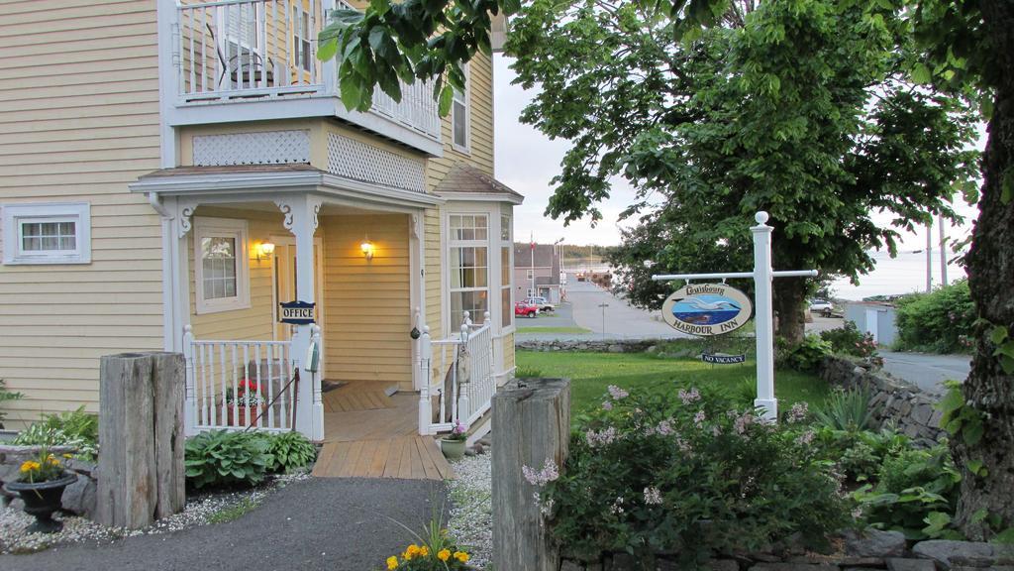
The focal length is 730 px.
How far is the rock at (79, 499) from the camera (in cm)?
543.4
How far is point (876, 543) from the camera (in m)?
3.529
